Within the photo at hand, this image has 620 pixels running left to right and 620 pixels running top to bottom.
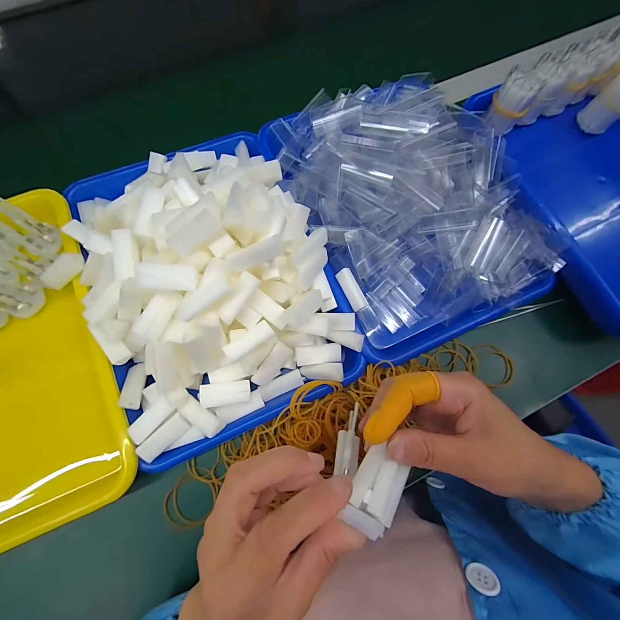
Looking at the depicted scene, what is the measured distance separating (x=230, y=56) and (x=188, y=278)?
194.7 centimetres

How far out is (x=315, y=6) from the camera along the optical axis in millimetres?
1497

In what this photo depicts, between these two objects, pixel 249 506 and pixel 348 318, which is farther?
pixel 348 318

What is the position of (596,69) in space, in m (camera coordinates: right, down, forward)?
(0.338, -0.284, 0.350)

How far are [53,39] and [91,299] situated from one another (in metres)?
1.535

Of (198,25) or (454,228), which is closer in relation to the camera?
(454,228)

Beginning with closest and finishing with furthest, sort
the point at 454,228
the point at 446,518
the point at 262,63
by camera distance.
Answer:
the point at 446,518 → the point at 454,228 → the point at 262,63

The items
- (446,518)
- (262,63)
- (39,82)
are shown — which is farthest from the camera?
(262,63)

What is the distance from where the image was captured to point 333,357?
0.301 m

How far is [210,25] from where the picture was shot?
1498 millimetres

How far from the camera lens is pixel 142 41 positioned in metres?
1.410

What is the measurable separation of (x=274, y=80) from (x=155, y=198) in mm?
1902

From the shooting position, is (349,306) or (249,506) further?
(349,306)

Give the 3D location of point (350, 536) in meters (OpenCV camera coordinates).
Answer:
(0.023, 0.128, 0.168)

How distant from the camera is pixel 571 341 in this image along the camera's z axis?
0.350 m

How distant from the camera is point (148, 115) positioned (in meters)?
1.550

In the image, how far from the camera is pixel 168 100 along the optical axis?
5.237 ft

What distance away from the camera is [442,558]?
22.3 centimetres

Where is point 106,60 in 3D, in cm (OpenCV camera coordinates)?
(-90.8, -111.2, 132.2)

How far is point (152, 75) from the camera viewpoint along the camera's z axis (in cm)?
150.0

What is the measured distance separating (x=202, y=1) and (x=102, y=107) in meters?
0.709

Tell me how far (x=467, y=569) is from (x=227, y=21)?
85.28 inches

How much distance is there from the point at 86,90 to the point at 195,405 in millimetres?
1705
